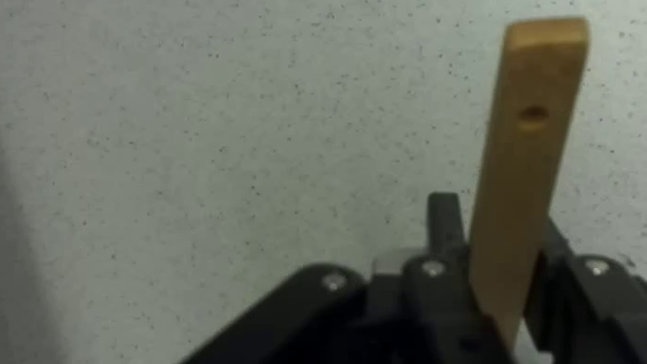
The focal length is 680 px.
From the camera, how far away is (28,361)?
0.443m

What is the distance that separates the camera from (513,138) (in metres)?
0.111

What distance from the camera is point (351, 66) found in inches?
12.97

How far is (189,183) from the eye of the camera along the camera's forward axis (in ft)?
1.240

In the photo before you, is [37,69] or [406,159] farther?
[37,69]

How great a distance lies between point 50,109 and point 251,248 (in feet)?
0.509

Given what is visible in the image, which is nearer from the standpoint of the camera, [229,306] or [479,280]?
[479,280]

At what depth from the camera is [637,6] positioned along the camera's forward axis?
0.895 ft

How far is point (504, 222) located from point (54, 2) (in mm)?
357

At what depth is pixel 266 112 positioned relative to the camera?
13.87 inches

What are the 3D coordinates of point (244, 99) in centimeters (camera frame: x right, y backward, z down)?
(-4.1, -35.7, -4.3)

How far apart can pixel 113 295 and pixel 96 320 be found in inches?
0.84

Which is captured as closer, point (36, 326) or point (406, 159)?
point (406, 159)

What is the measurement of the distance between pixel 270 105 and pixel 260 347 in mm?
255

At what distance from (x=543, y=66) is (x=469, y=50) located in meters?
0.210

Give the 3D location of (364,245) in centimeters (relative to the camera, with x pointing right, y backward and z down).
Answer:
(2.1, -33.7, 3.1)

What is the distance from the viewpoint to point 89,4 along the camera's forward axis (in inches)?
15.49

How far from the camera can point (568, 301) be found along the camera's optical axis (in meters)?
0.122

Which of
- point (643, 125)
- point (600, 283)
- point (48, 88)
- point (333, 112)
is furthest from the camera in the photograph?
point (48, 88)

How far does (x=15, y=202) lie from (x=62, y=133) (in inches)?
2.31

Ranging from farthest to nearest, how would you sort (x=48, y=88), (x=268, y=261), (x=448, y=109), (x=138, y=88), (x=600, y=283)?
(x=48, y=88) → (x=138, y=88) → (x=268, y=261) → (x=448, y=109) → (x=600, y=283)

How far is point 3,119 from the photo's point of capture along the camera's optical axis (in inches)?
16.96

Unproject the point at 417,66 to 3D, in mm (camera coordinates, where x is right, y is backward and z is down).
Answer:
(44, -315, -54)
